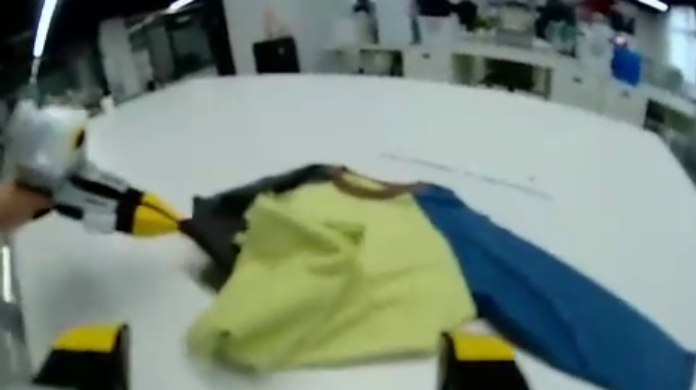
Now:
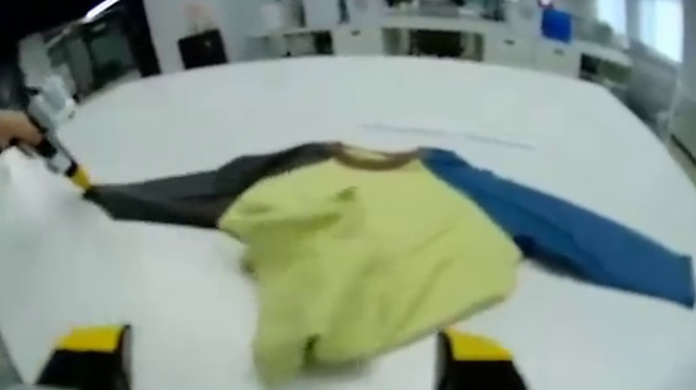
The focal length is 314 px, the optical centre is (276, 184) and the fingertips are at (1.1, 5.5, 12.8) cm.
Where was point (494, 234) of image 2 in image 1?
[455, 284]
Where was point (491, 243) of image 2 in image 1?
[447, 293]
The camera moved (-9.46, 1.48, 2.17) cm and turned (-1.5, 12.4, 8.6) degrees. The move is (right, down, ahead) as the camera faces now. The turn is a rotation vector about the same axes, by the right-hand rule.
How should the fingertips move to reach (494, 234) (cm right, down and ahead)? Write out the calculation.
In image 1: (455, 284)
Lens distortion: too large to triangulate
Estimated depth ≈ 24.7 cm
Right of the camera ≈ 20.9 cm
Down from the camera ≈ 4.9 cm
From the fingertips = (right, down, depth) - fingertips = (20.9, 4.9, 24.7) - (1.1, 5.5, 12.8) = (19.8, -0.6, 11.9) cm
Between the fingers? no
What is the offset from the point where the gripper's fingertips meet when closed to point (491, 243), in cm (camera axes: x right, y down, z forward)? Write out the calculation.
In image 1: (447, 293)
Lens distortion: too large to triangulate
Estimated depth ≈ 24.0 cm
Right of the camera ≈ 20.0 cm
Down from the camera ≈ 5.6 cm
From the fingertips = (right, down, depth) - fingertips = (20.0, 5.6, 24.0) - (1.1, 5.5, 12.8) = (18.9, 0.1, 11.2) cm
Between the fingers? no
